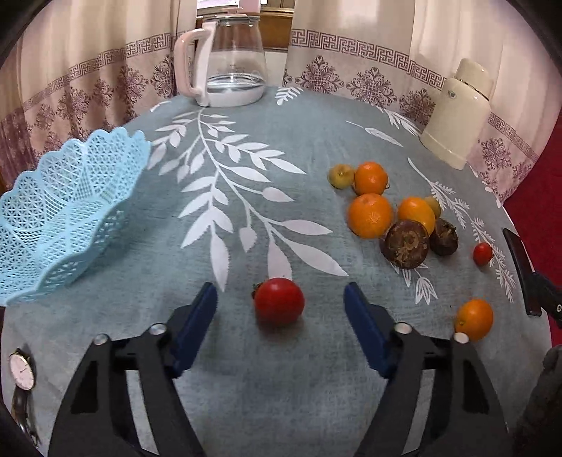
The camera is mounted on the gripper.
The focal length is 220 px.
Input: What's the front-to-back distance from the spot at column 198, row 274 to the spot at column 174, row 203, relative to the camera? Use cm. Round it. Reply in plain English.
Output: by 4 centimetres
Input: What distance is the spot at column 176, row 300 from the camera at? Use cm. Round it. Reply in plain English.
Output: 12 centimetres from the camera.
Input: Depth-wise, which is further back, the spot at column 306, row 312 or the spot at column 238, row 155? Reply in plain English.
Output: The spot at column 238, row 155 sits farther back.
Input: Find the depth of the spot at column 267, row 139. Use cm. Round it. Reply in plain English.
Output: It's roughly 26 centimetres from the lens.
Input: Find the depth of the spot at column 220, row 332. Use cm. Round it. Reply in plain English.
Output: Its depth is about 12 centimetres.
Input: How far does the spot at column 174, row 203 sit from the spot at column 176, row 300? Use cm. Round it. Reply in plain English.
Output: About 9 centimetres, straight-line.
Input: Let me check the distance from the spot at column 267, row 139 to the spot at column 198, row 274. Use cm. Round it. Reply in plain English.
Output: Roughly 20 centimetres.
